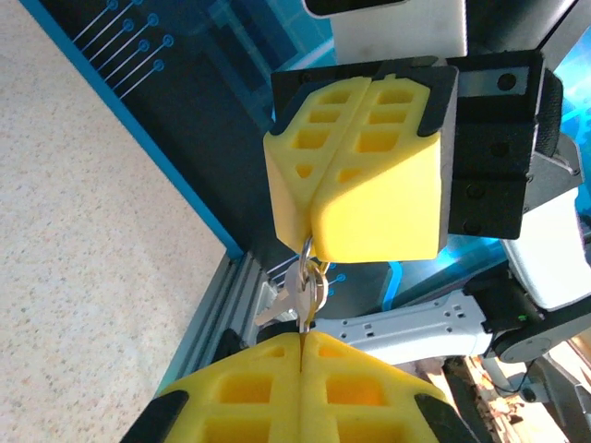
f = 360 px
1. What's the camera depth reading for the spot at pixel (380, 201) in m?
0.083
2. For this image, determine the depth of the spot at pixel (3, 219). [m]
0.337
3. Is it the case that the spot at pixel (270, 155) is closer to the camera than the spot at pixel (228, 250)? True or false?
True
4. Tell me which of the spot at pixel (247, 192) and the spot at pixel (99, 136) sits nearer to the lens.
spot at pixel (99, 136)
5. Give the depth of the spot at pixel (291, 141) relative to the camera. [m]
0.101
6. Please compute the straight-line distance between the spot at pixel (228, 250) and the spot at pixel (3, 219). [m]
0.396
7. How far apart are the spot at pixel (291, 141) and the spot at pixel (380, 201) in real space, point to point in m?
0.033
